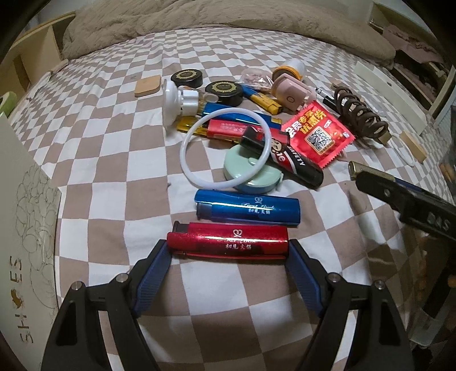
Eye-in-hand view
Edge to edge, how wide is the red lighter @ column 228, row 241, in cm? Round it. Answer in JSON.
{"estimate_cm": 2}
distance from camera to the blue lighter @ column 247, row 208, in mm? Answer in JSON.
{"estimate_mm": 125}
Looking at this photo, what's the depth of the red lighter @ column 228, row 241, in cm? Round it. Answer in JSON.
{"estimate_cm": 11}
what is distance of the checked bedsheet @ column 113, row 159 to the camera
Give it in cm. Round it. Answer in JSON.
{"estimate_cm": 15}
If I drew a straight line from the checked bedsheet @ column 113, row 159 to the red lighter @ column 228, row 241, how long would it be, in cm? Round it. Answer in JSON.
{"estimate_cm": 14}
